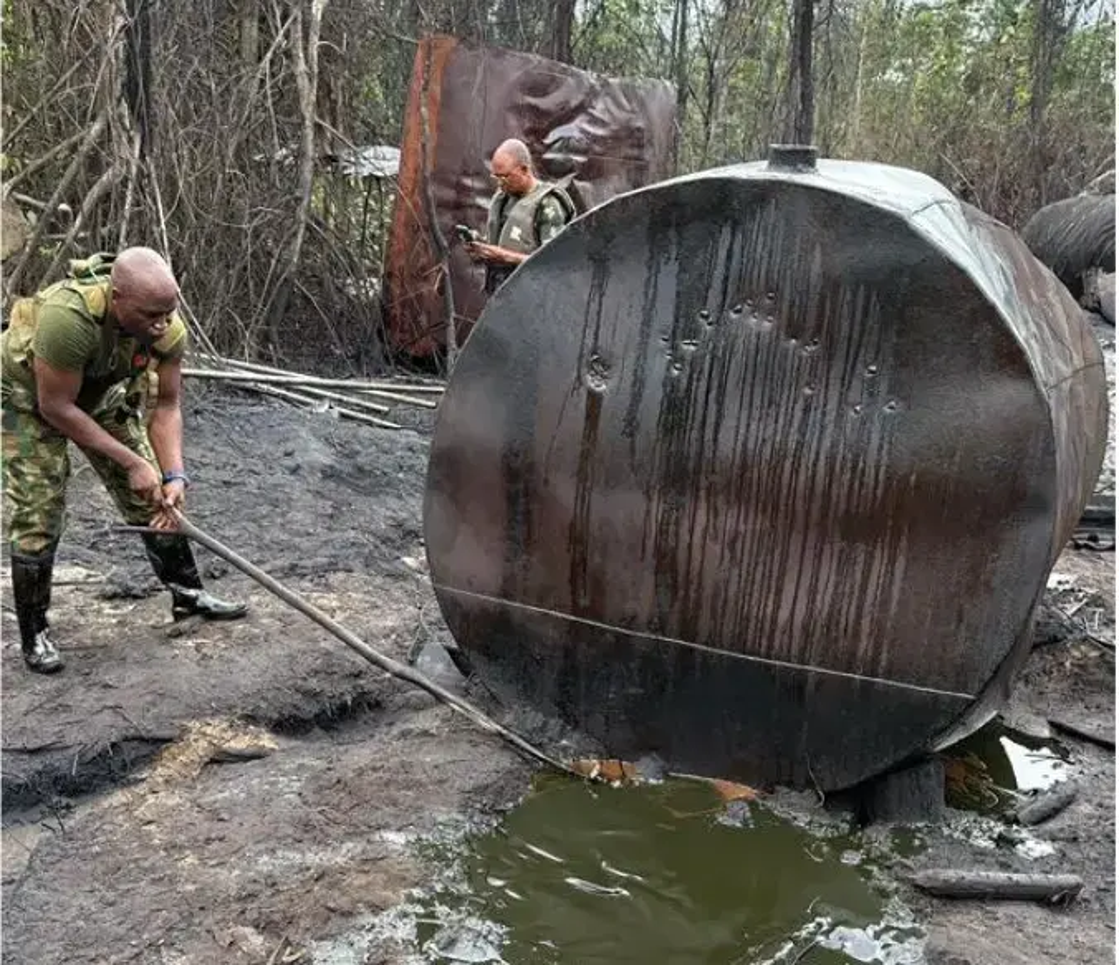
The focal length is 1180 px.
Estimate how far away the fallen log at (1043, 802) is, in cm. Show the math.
Endpoints: (1017, 823), (1078, 787)
Real size ~ 22.1 cm
Apparent size = sqrt((1078 - 1017)**2 + (823 - 787)**2) = 71 px
Depth = focal length * real size / apparent size = 1180 * 22.1 / 71 = 367.3 cm
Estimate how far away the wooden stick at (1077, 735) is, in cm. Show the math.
Endpoints: (1048, 724), (1115, 744)
Real size ~ 25.1 cm
Apparent size = sqrt((1115 - 1048)**2 + (744 - 724)**2) = 70 px
Depth = focal length * real size / apparent size = 1180 * 25.1 / 70 = 423.1 cm
